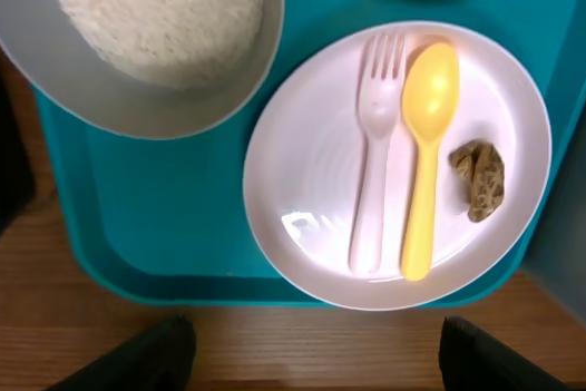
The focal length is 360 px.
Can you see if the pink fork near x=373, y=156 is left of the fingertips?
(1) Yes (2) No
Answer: 2
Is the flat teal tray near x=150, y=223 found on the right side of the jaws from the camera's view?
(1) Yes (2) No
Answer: 2
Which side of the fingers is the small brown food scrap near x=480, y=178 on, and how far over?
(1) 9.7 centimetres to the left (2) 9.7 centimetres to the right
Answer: 2
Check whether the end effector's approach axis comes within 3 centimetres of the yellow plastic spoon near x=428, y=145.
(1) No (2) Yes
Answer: 1
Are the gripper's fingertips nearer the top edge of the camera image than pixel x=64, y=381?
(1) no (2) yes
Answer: 2
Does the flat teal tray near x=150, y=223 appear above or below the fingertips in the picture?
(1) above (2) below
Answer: 1
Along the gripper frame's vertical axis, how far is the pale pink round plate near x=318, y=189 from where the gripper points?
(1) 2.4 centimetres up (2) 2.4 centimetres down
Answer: 2
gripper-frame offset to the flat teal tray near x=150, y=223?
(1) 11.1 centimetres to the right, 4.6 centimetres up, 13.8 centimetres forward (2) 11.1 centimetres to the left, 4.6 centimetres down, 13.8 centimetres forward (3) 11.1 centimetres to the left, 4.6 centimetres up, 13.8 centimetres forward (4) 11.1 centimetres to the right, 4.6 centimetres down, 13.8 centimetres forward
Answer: 2
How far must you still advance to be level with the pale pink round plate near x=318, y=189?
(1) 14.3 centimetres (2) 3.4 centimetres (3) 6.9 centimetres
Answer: 1
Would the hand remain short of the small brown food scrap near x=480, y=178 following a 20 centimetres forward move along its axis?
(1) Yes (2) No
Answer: 2
